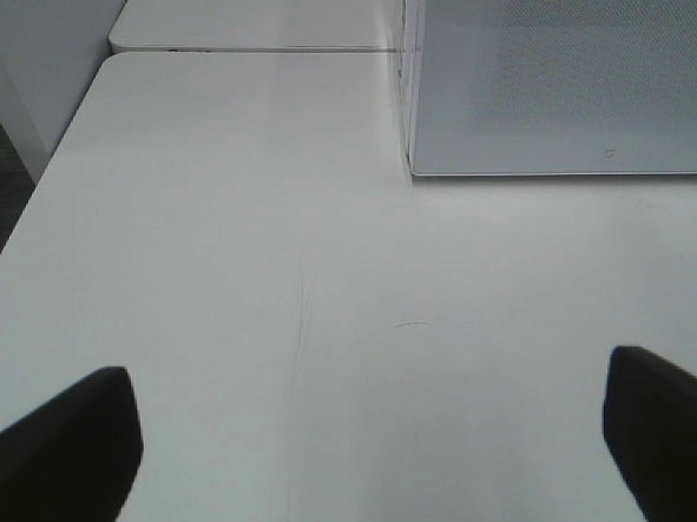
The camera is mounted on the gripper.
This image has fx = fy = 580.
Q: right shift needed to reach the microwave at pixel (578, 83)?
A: Yes.
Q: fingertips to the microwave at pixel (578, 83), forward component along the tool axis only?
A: Around 38.4 centimeters to go.
